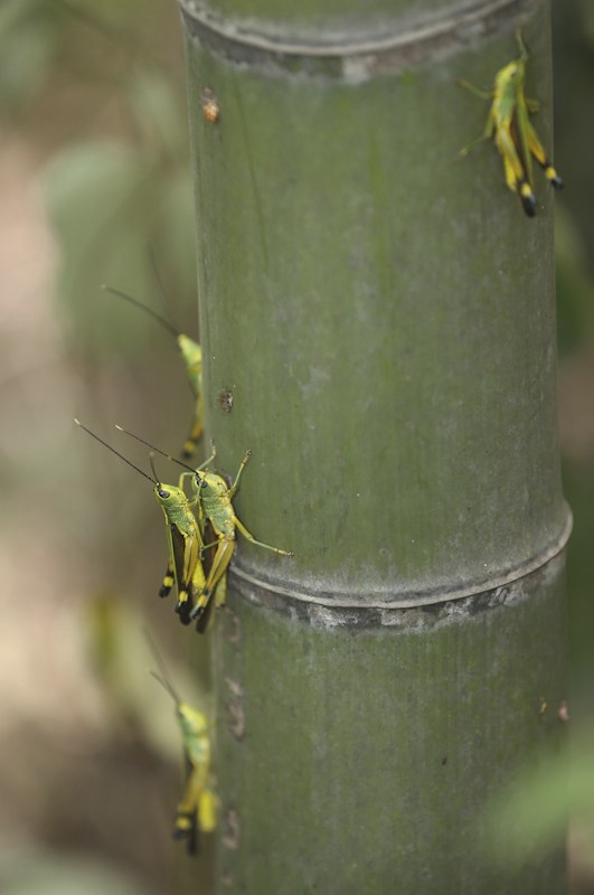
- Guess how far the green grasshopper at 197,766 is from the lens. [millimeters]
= 409
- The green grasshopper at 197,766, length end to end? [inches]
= 1.8
